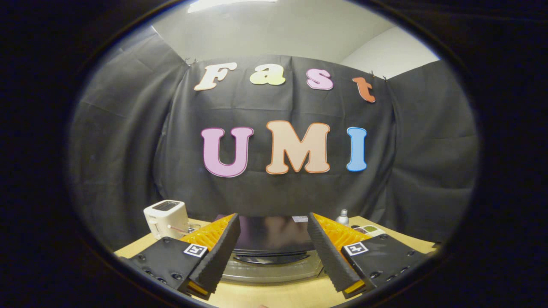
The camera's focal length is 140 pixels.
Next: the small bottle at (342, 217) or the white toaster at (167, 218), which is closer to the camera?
The white toaster is nearer.
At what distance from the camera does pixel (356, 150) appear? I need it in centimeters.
About 74 centimeters.
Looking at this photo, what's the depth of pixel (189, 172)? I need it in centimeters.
Approximately 68 centimeters.
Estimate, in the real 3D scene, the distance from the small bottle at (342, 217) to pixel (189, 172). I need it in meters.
My estimate is 0.80 meters.
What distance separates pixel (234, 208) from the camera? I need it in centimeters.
Estimated at 68 centimeters.
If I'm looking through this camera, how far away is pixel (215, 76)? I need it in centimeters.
About 75 centimeters.
